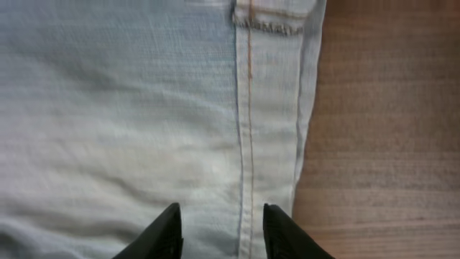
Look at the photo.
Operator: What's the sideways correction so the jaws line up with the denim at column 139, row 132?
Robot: Left by 5.4 cm.
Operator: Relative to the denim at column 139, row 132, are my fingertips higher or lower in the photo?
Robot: Lower.
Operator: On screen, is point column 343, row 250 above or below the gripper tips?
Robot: Below.
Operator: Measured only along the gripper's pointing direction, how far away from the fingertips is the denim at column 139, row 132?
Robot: About 5.7 cm.
